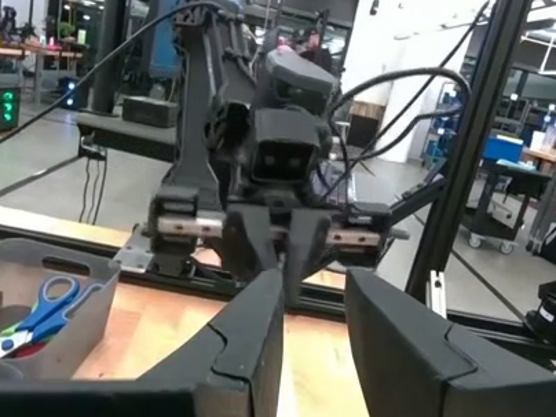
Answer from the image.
how far is the blue scissors at (43,324) off the gripper centerline, left or right? Roughly is fine. Spell it out.
left: nine inches

What vertical offset, in the gripper frame, lies between the blue scissors at (43,324) and the gripper's approach axis? Roughly is fine. Spell it out.
down: eight inches

